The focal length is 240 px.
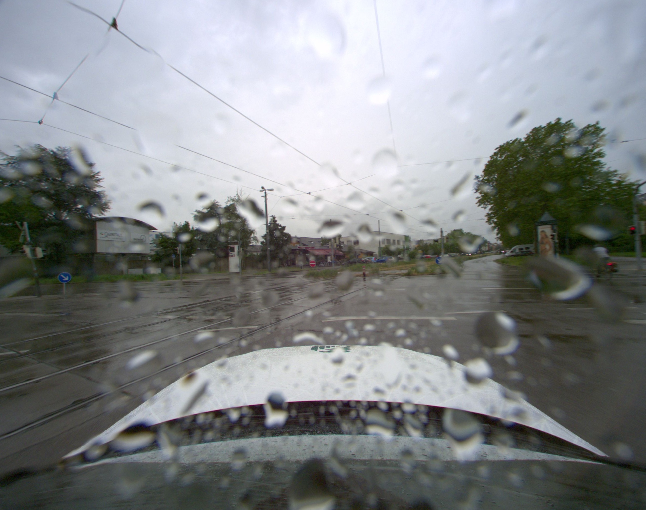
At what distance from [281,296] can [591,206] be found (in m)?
38.3

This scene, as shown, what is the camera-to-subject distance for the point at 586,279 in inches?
430

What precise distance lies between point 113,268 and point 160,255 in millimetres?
9182

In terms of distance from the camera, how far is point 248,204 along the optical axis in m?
39.0

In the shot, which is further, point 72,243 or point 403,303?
point 72,243

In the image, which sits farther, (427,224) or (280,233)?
(280,233)

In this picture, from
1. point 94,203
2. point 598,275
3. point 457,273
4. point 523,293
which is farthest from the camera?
point 94,203

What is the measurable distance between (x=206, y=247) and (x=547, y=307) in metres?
63.4

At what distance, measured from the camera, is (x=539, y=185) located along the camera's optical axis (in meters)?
26.7

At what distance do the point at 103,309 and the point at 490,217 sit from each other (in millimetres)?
40380

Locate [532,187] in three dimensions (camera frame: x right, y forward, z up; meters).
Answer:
(22.57, 26.66, 7.25)

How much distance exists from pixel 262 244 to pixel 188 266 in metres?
12.1

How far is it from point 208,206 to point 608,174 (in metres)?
72.9

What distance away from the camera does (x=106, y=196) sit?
37614mm

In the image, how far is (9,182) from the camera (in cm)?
2944

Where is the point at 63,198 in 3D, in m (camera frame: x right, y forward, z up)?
(-35.80, 32.77, 7.31)

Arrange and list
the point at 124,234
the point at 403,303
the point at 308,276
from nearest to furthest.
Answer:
the point at 403,303, the point at 308,276, the point at 124,234

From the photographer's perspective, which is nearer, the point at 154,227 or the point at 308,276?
the point at 308,276

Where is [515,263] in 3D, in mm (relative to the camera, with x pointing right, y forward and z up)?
(20013, 25815, -1089)

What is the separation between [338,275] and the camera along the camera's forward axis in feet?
67.3

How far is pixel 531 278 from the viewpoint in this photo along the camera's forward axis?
12197mm

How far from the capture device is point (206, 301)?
9.83 m

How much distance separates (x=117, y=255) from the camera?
4279cm
